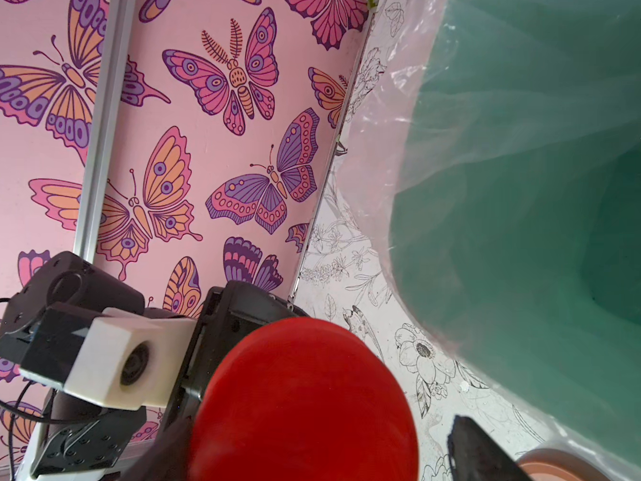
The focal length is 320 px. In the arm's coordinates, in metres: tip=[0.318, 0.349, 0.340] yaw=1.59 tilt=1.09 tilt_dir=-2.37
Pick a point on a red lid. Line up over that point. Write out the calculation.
Red lid: pixel (302, 435)
Going straight down, the gripper lands at: (323, 438)
Offset right in the image ≈ 0.006 m (measured parallel to the ground, though from here the point appears left of the landing spot)
Offset up in the image ≈ 0.003 m
Image right, in the arm's axes = (cos(yaw), sin(yaw)) = (cos(1.59), sin(1.59)) = (-0.019, 1.000)
Image up, in the arm's axes = (-sin(yaw), cos(yaw)) = (-1.000, -0.019)
Move = offset right × image right + offset up × image up = 0.006 × (-0.019, 1.000) + 0.003 × (-1.000, -0.019) = (-0.003, 0.006) m
Target = tip + move = (0.318, 0.349) + (-0.003, 0.006) = (0.315, 0.355) m
Distance to move = √((-0.003)² + 0.006²) = 0.007 m
Lined up before moving (within 0.02 m)? 0.007 < 0.02, so yes
